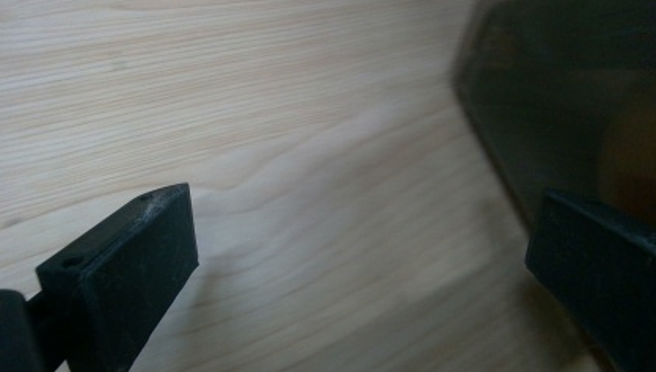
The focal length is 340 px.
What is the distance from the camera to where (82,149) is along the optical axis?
12.0cm

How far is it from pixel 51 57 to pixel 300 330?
0.484ft

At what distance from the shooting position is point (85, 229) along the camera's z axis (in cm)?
10.7

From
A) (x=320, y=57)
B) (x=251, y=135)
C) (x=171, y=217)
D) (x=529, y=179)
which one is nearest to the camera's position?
(x=171, y=217)

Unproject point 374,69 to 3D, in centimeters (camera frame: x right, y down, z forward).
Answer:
(2.1, -5.3, 15.4)

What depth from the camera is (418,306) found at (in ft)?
0.346

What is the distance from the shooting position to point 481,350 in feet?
0.331

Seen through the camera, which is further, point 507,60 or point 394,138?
point 394,138

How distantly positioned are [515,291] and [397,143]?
0.217 feet

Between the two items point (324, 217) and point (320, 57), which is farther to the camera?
point (320, 57)

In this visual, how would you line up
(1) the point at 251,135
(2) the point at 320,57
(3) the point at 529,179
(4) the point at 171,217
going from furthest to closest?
(2) the point at 320,57 → (1) the point at 251,135 → (3) the point at 529,179 → (4) the point at 171,217

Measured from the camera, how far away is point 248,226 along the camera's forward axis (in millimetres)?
113

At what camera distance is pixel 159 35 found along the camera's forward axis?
152 millimetres

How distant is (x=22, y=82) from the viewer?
0.132 metres

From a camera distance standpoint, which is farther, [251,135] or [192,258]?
[251,135]

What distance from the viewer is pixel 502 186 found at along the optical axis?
130 millimetres

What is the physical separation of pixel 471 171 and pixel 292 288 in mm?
81

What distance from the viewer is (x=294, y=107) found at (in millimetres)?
139

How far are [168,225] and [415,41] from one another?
0.471 feet

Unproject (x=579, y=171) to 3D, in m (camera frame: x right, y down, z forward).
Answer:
(0.068, -0.004, 0.090)

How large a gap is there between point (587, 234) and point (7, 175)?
16.8 centimetres

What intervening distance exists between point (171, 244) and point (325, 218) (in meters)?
0.052

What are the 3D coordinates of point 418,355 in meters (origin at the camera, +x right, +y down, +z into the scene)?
(0.026, 0.050, 0.099)
